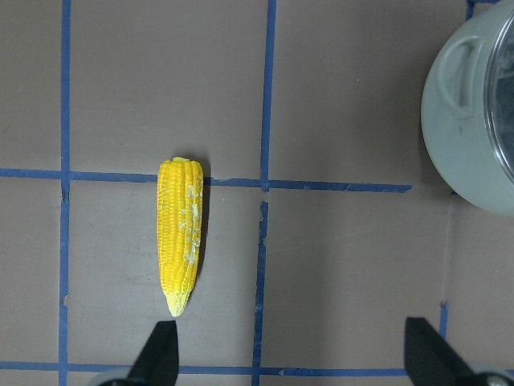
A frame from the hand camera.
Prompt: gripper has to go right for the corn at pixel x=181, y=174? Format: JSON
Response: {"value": false}

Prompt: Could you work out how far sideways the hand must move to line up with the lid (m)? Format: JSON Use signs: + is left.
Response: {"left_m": -0.203}

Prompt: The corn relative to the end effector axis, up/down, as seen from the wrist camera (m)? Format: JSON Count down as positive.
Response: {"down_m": -0.050}

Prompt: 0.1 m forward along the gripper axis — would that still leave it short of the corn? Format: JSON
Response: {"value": true}

